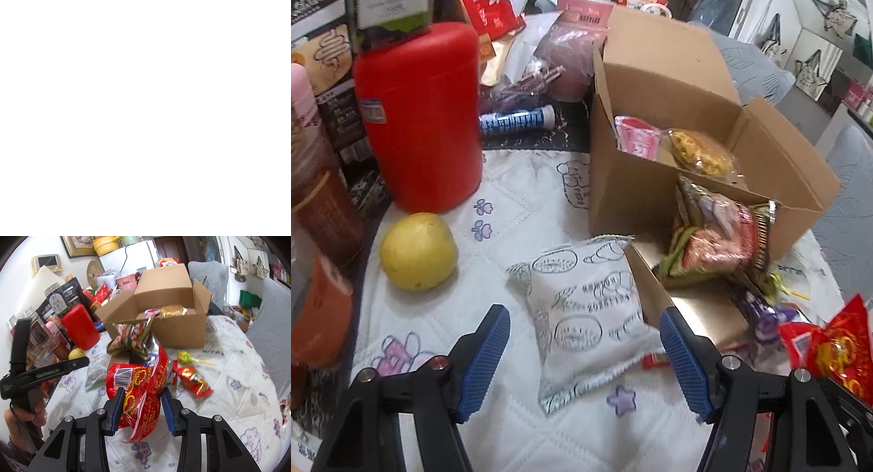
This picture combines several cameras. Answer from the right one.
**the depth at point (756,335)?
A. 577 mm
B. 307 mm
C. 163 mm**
C

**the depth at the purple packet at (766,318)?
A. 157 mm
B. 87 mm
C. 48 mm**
A

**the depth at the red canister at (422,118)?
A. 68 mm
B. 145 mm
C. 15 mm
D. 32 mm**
B

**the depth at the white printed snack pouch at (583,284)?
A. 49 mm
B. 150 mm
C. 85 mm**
B

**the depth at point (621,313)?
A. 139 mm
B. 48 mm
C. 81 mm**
A

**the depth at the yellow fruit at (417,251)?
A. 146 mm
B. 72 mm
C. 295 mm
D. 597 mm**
A

